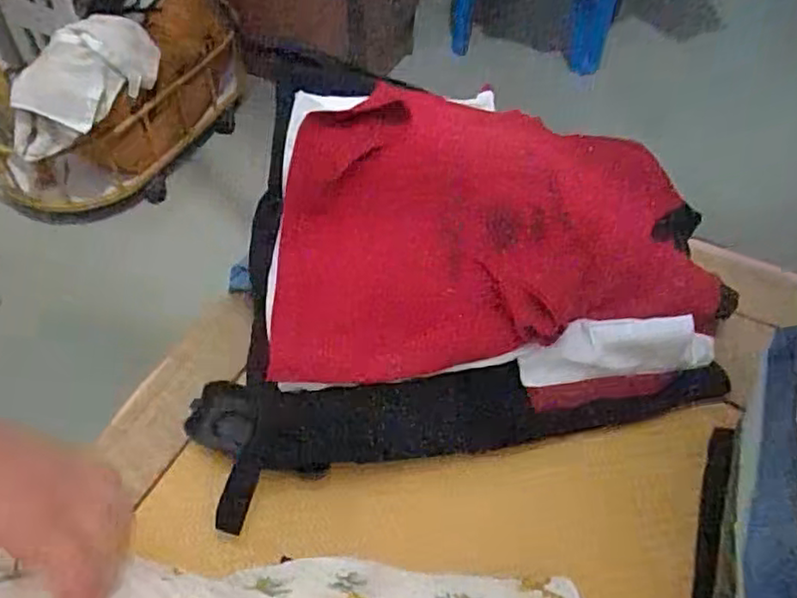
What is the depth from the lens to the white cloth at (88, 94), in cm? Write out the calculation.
Edges: (13, 148), (157, 45)
Physical span across the line of sight ~ 29.8 cm
Span in pixels = sqrt((157 - 13)**2 + (148 - 45)**2) = 177 px
Focal length ~ 670 px
Depth = focal length * physical span / span in pixels = 670 * 29.8 / 177 = 112.8 cm
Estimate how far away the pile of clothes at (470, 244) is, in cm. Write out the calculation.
Edges: (265, 290), (734, 290)
Physical span across the line of sight ~ 40.6 cm
Span in pixels = 734 - 265 = 469 px
Depth = focal length * physical span / span in pixels = 670 * 40.6 / 469 = 58.0 cm
